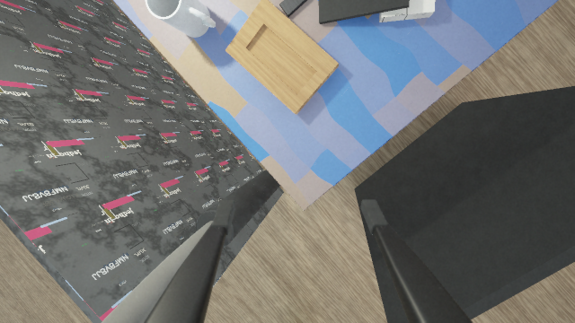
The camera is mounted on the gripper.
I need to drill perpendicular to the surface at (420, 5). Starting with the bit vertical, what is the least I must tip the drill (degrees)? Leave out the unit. 0
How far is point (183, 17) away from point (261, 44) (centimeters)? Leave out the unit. 13.9
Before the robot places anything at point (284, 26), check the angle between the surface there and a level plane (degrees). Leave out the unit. 0
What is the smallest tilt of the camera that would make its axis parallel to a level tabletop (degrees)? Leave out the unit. 76
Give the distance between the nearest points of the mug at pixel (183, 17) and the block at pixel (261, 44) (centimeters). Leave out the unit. 3.8
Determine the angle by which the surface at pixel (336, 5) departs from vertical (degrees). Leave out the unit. 78
